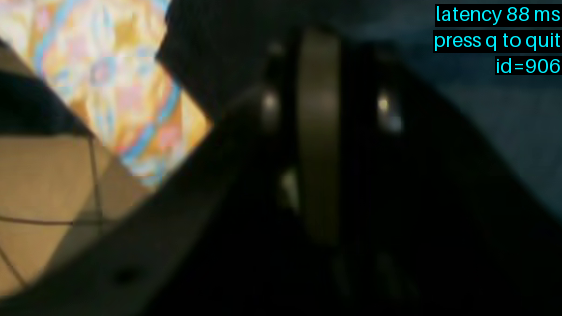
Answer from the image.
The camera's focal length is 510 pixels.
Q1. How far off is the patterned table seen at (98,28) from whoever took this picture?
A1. 246 mm.

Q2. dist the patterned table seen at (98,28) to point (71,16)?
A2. 19 mm.

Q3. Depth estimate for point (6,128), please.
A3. 1092 mm.

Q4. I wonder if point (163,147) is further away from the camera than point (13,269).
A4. No.

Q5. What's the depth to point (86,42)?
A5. 249 mm.

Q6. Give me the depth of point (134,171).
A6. 236 mm.

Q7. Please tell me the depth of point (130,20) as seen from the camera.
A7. 237 mm.

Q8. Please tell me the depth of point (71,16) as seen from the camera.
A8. 253 mm.

